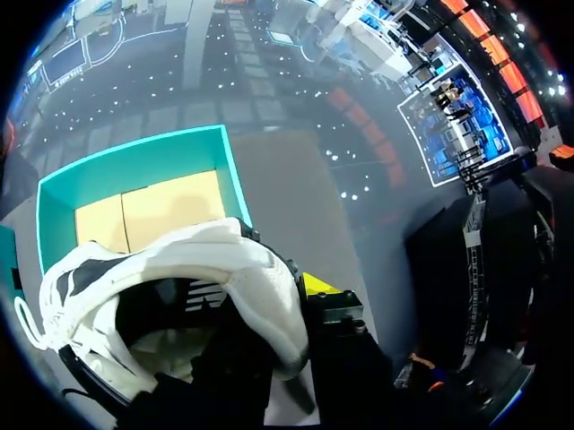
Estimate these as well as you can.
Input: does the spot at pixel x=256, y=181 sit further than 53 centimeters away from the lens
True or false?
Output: false
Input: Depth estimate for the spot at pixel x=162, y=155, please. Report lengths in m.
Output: 0.240 meters
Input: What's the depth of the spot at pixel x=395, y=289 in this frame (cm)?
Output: 51.2 centimeters
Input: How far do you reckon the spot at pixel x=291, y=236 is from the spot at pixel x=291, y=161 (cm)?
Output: 18.1 centimeters
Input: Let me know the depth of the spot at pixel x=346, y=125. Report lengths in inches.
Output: 23.4 inches
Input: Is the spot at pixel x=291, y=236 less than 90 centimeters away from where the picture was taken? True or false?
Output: true
